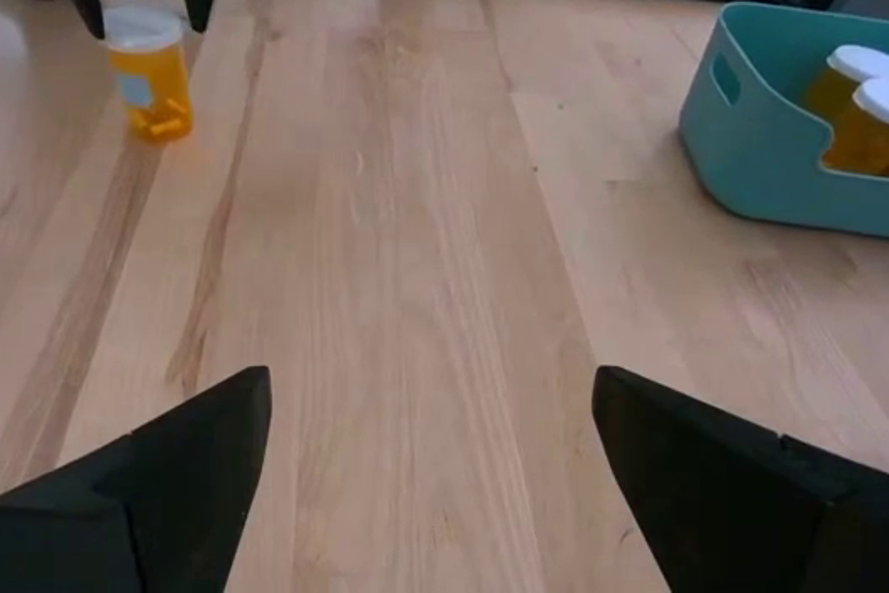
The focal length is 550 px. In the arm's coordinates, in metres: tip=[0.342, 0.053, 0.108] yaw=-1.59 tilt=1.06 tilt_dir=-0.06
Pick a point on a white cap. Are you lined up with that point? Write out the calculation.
White cap: pixel (143, 29)
Where the gripper would land if lowered straight down: (385, 551)
Offset right in the image ≈ -0.137 m
Offset up in the image ≈ 0.242 m
Image right, in the arm's axes = (cos(yaw), sin(yaw)) = (cos(-1.59), sin(-1.59)) = (-0.019, -1.000)
Image up, in the arm's axes = (-sin(yaw), cos(yaw)) = (1.000, -0.019)
Move = offset right × image right + offset up × image up = -0.137 × (-0.019, -1.000) + 0.242 × (1.000, -0.019) = (0.245, 0.132) m
Target = tip + move = (0.342, 0.053) + (0.245, 0.132) = (0.587, 0.185) m
Length of the move = √(0.245² + 0.132²) = 0.278 m
Lined up (within 0.02 m)? 0.278 ≥ 0.02, so no
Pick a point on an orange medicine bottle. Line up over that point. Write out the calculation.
Orange medicine bottle: pixel (859, 64)
Where the gripper would land if lowered straight down: (385, 551)
Offset right in the image ≈ 0.296 m
Offset up in the image ≈ 0.275 m
Image right, in the arm's axes = (cos(yaw), sin(yaw)) = (cos(-1.59), sin(-1.59)) = (-0.019, -1.000)
Image up, in the arm's axes = (-sin(yaw), cos(yaw)) = (1.000, -0.019)
Move = offset right × image right + offset up × image up = 0.296 × (-0.019, -1.000) + 0.275 × (1.000, -0.019) = (0.269, -0.301) m
Target = tip + move = (0.342, 0.053) + (0.269, -0.301) = (0.611, -0.248) m
Length of the move = √(0.269² + (-0.301)²) = 0.404 m
Lined up before the move (within 0.02 m)? 0.404 ≥ 0.02, so no
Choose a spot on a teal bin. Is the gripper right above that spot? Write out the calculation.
Teal bin: pixel (755, 140)
Where the gripper would land if lowered straight down: (385, 551)
Offset right in the image ≈ 0.207 m
Offset up in the image ≈ 0.208 m
Image right, in the arm's axes = (cos(yaw), sin(yaw)) = (cos(-1.59), sin(-1.59)) = (-0.019, -1.000)
Image up, in the arm's axes = (-sin(yaw), cos(yaw)) = (1.000, -0.019)
Move = offset right × image right + offset up × image up = 0.207 × (-0.019, -1.000) + 0.208 × (1.000, -0.019) = (0.204, -0.211) m
Target = tip + move = (0.342, 0.053) + (0.204, -0.211) = (0.546, -0.158) m
Length of the move = √(0.204² + (-0.211)²) = 0.293 m
Lined up (within 0.02 m)? 0.293 ≥ 0.02, so no
